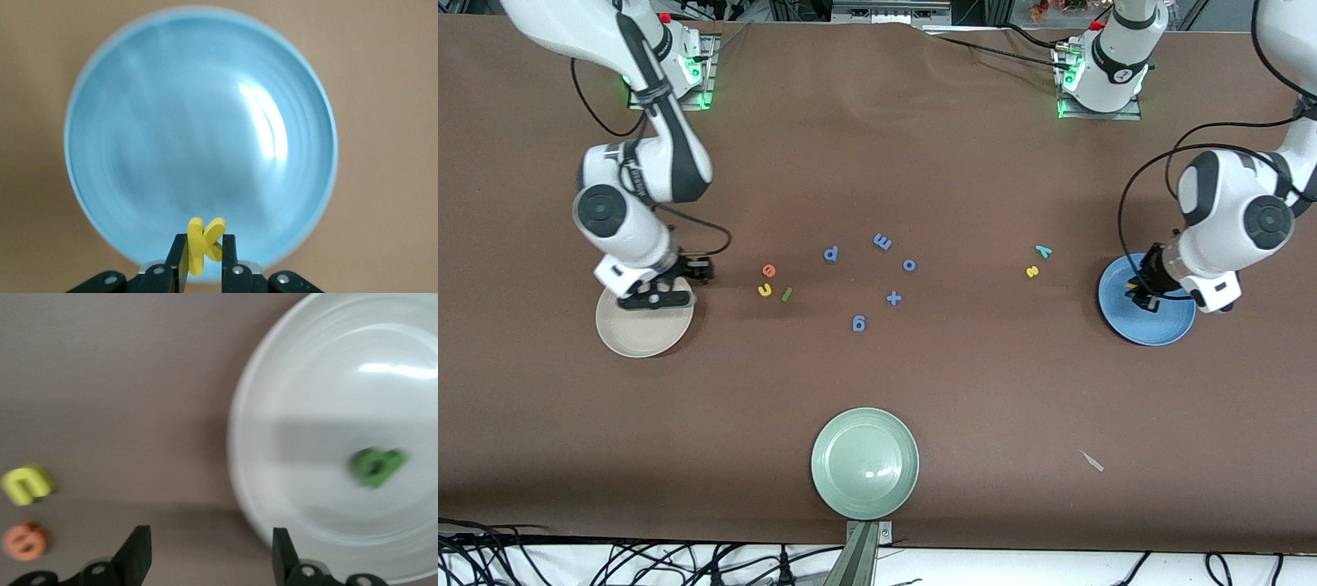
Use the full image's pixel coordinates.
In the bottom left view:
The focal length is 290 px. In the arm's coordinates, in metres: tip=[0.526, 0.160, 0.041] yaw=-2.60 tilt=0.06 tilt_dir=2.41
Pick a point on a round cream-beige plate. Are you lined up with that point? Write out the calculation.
Round cream-beige plate: at (411, 335)
Where the gripper would land: (215, 507)
Offset right in the picture ≈ 0.125 m
Offset up in the picture ≈ 0.115 m
Picture right, in the arm's axes = (cos(yaw), sin(yaw)) = (cos(-2.60), sin(-2.60)) = (-0.857, -0.516)
Picture up, in the arm's axes = (-sin(yaw), cos(yaw)) = (0.516, -0.857)
Move = offset right * picture right + offset up * picture up = 0.125 * (-0.857, -0.516) + 0.115 * (0.516, -0.857) = (-0.048, -0.163) m
Target = tip + move = (0.526, 0.160) + (-0.048, -0.163) = (0.478, -0.003) m
Length of the move = sqrt((-0.048)^2 + (-0.163)^2) = 0.170 m
Lined up (within 0.02 m)? 0.170 >= 0.02, so no
